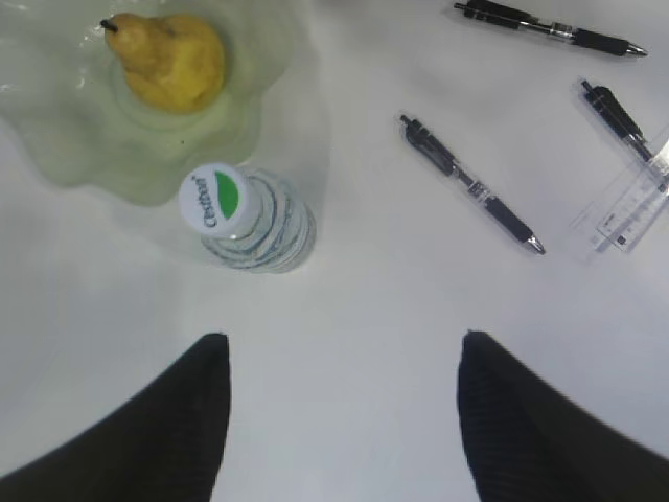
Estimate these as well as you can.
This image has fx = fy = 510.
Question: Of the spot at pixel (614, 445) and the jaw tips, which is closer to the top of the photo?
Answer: The jaw tips.

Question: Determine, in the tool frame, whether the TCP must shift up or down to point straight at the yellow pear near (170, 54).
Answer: Up.

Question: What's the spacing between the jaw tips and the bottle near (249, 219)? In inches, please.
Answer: Approximately 5.0 in.

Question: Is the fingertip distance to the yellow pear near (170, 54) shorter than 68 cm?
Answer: Yes.

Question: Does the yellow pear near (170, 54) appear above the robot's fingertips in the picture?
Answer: Yes.

